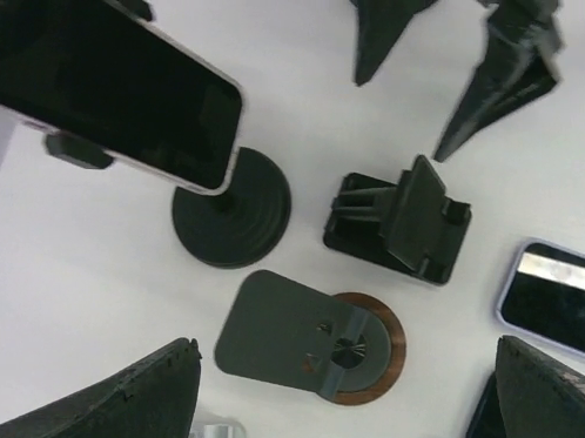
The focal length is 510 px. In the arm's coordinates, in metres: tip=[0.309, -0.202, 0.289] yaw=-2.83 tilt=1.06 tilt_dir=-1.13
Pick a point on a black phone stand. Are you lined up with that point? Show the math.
Black phone stand: at (232, 223)
Going straight down, the gripper lands at: (425, 359)
Error right in the image: about -0.162 m
Error up in the image: about 0.119 m
Image right, in the arm's axes = (cos(yaw), sin(yaw)) = (cos(-2.83), sin(-2.83)) = (-0.952, -0.307)
Image up, in the arm's axes = (-sin(yaw), cos(yaw)) = (0.307, -0.952)
Move = error right * image right + error up * image up = -0.162 * (-0.952, -0.307) + 0.119 * (0.307, -0.952) = (0.191, -0.064) m
Target = tip + move = (0.309, -0.202) + (0.191, -0.064) = (0.500, -0.266) m
Length of the move = sqrt(0.191^2 + (-0.064)^2) = 0.201 m
Lined up (within 0.02 m)? 0.201 >= 0.02, so no
